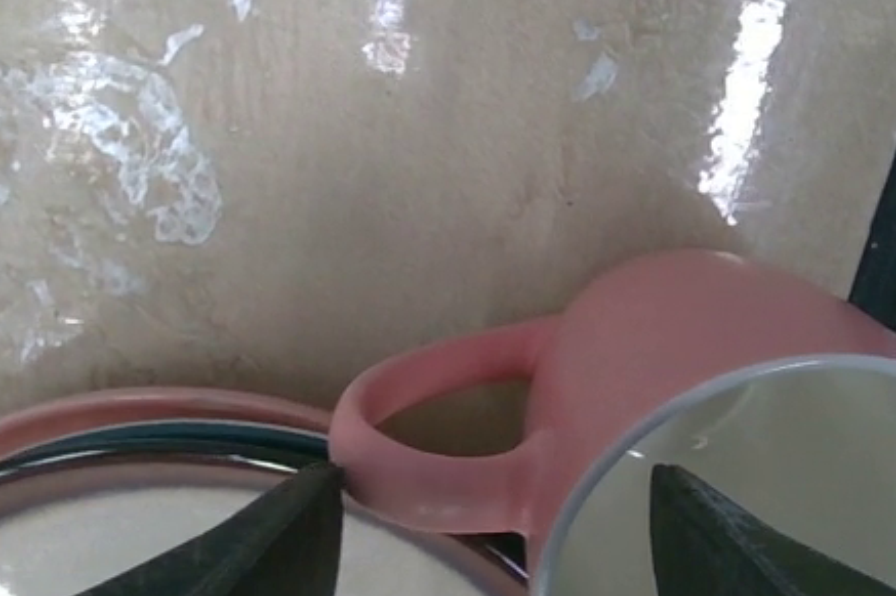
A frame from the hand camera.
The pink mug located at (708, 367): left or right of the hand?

Right

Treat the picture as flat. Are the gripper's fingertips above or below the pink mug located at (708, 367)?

Below

